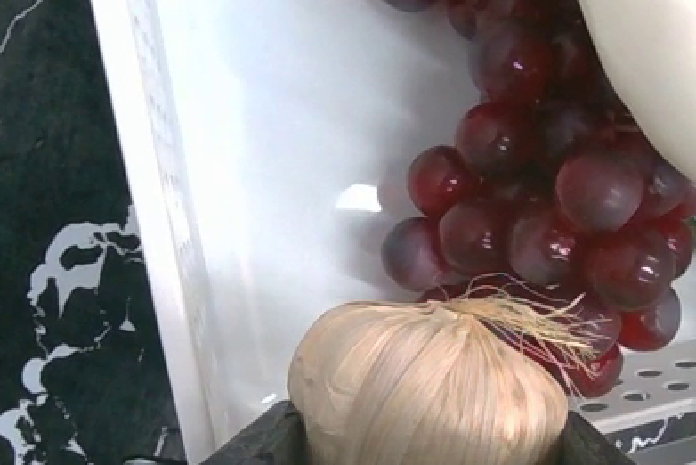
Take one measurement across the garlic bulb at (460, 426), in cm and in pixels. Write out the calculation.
Actual size ≈ 4.4 cm
Opposite edges: (310, 464), (566, 401)
Size in the image = sqrt((566 - 310)^2 + (464 - 401)^2) = 264 px
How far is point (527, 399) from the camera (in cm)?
12.2
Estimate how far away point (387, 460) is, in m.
0.12
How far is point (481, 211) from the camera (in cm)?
19.7
